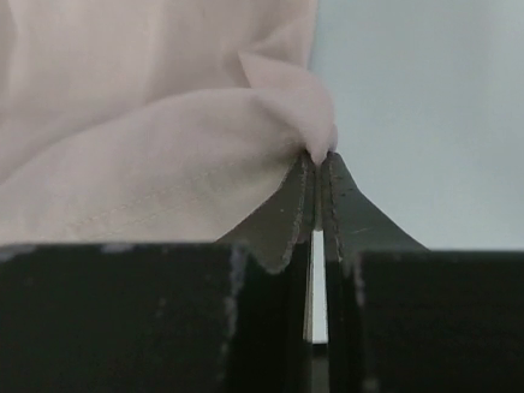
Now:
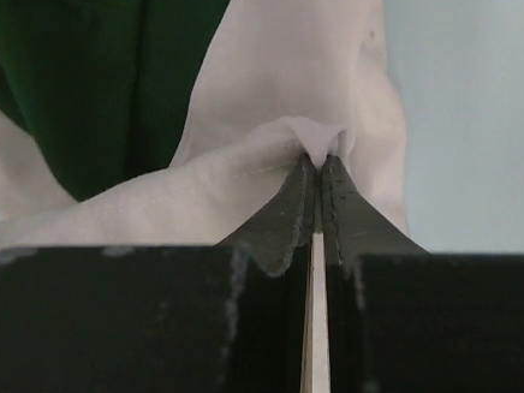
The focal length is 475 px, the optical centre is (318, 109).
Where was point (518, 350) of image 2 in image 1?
on the gripper
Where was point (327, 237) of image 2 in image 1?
on the gripper
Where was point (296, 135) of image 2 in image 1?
moved
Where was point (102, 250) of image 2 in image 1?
on the gripper
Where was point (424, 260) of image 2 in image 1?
on the gripper
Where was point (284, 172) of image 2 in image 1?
moved
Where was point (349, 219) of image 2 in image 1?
on the gripper
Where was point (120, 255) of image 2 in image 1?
on the gripper
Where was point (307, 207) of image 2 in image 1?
on the gripper
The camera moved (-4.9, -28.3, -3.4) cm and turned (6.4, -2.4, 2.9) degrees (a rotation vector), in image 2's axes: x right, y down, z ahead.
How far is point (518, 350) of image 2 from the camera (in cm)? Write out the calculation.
Match in image 1: it moves with the camera, so can't triangulate
Depth by eye: about 3.1 cm
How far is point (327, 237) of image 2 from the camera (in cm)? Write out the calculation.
Match in image 1: it moves with the camera, so can't triangulate
Depth by eye: about 8.4 cm
